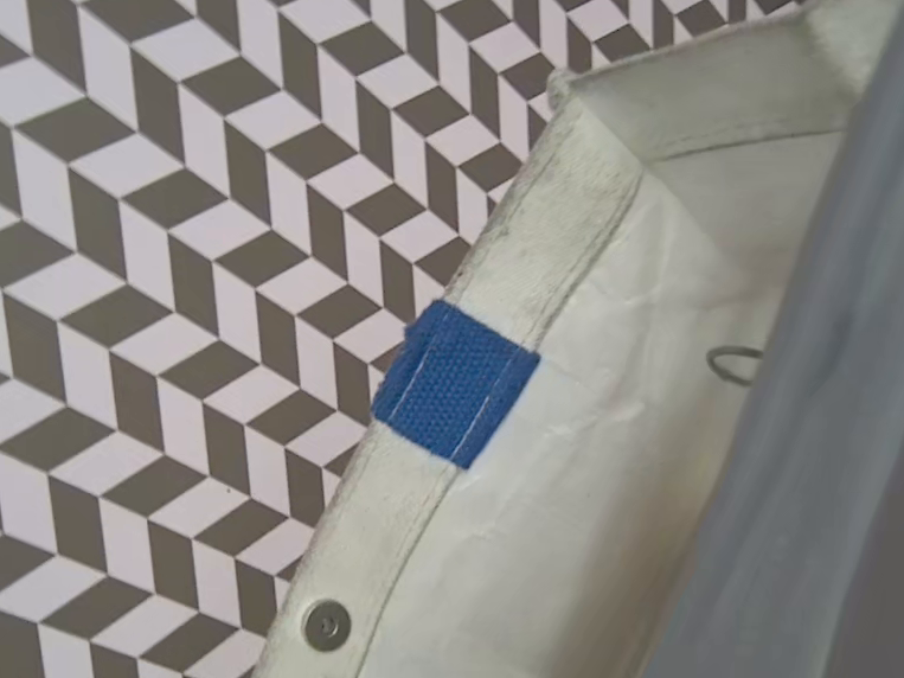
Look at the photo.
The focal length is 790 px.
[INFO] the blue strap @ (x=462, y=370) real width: 35 mm
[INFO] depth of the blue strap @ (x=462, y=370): 227 mm
